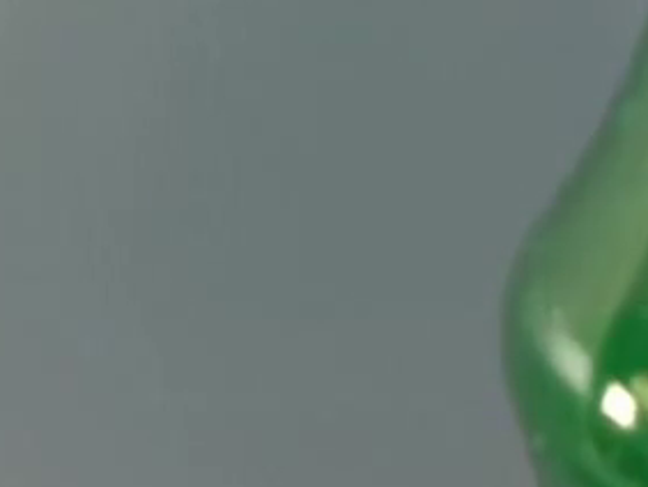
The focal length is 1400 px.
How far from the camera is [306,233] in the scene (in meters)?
0.33

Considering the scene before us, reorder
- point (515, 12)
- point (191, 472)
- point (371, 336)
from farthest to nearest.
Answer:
point (191, 472) → point (371, 336) → point (515, 12)

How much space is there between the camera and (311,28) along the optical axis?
0.32 m

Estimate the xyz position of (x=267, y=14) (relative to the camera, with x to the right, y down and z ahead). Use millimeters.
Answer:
(-13, -53, 326)

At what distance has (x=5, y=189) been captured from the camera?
0.37 meters

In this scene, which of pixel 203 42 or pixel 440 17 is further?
pixel 203 42

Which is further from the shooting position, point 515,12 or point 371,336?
point 371,336

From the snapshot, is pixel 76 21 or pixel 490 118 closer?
pixel 490 118

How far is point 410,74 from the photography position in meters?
0.31

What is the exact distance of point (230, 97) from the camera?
33.3 centimetres

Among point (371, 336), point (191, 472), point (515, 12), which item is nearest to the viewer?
point (515, 12)

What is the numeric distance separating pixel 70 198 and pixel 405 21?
0.339 feet

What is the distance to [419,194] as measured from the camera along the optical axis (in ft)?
1.02

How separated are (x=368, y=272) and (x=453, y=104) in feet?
0.14

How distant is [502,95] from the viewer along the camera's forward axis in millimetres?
299

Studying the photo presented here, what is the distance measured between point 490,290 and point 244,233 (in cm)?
6.3

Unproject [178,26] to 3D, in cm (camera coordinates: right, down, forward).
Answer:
(-3.5, -5.3, 33.9)

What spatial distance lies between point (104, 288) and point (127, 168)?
0.03 meters

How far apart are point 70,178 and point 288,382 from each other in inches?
3.18

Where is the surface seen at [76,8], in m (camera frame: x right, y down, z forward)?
(-0.063, -0.060, 0.354)

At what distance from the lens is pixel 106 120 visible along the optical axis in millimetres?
351

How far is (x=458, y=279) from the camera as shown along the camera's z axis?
0.31 metres

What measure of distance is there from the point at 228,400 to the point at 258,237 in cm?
4.1
